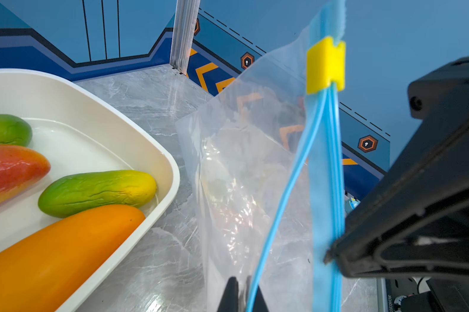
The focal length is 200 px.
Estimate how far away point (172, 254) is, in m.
0.27
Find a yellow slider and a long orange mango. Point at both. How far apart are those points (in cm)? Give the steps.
Yellow slider: at (325, 64), depth: about 6.9 cm
Long orange mango: at (41, 261), depth: about 17.0 cm
Offset across the image: about 22.8 cm
Depth offset = 17.0 - 6.9 = 10.1 cm
Distance = sqrt(offset across the image^2 + depth offset^2) = sqrt(22.8^2 + 10.1^2) = 24.9 cm
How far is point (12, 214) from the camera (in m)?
0.23
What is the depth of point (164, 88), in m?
0.51
